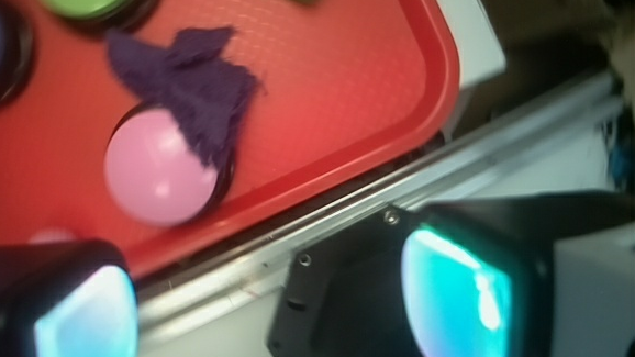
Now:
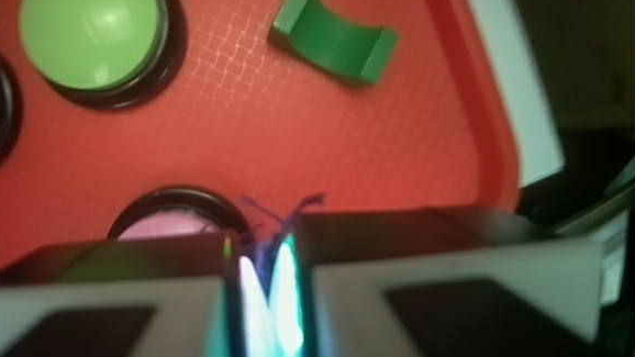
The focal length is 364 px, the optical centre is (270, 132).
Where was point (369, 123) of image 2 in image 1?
[322, 34]
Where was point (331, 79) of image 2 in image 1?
out of view
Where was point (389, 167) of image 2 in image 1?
[342, 70]
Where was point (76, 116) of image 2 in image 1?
[82, 47]
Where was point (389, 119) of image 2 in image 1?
[339, 29]
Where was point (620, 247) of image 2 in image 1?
[570, 132]
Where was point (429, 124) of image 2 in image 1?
[375, 31]
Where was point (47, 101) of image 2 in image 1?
[59, 36]
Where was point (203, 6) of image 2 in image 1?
out of view
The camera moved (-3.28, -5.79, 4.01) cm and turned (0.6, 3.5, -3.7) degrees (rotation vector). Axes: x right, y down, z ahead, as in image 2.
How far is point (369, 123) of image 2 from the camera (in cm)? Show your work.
In image 1: (322, 34)
Lens distortion: small
With the camera's turn undone = (322, 34) rotated by (-0.6, -3.5, 3.7) degrees = (305, 42)
Parallax in y = 42 - 123 = -81 px
Pixels from centre = 42 - 132 = -90 px
Depth = (focal length * move down - pixels from centre * move ahead) / parallax = (364 * (-5.79) - (-90) * 4.01) / (-81) = (-2107.56 - (-360.9)) / (-81) = -1746.66 / (-81) = 21.6 cm
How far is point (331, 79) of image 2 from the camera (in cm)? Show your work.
In image 1: out of view, so can't triangulate
Depth by eye ~ 20.9 cm
